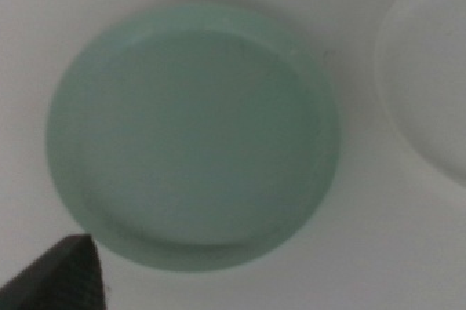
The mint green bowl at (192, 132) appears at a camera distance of 0.42 m.
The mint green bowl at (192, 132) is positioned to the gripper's left.
